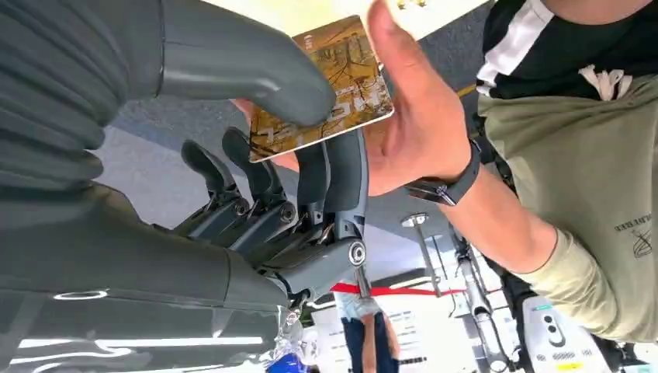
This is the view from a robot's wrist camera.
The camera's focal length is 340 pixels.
Q: Work out how far pixel (587, 339) is from the camera's viewpoint. [m] Format: JSON
A: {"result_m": 1.20}
Q: Work out how far pixel (551, 314) is from the camera's viewpoint. [m] Format: JSON
A: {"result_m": 1.29}
Q: Measure pixel (587, 339) to pixel (551, 314), straight line. [m] Format: JSON
A: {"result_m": 0.13}
